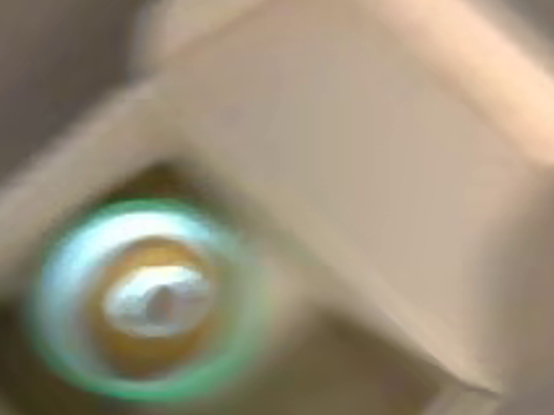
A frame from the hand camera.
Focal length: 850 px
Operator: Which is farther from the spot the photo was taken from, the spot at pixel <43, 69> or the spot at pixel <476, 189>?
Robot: spot at pixel <43, 69>
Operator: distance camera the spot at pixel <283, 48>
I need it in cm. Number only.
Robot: 38.5
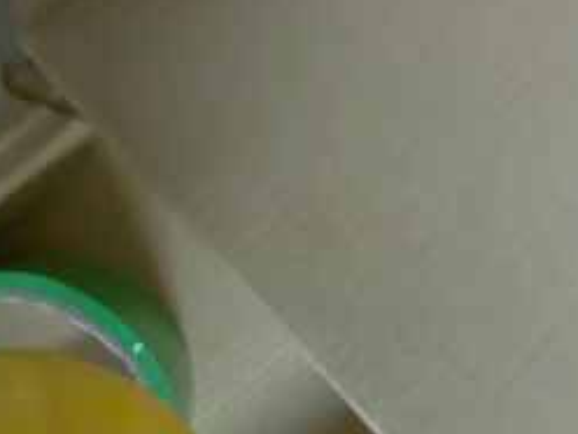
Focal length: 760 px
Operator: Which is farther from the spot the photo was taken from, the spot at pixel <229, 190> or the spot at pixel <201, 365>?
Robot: spot at pixel <201, 365>
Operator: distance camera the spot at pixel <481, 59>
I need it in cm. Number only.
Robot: 15.2
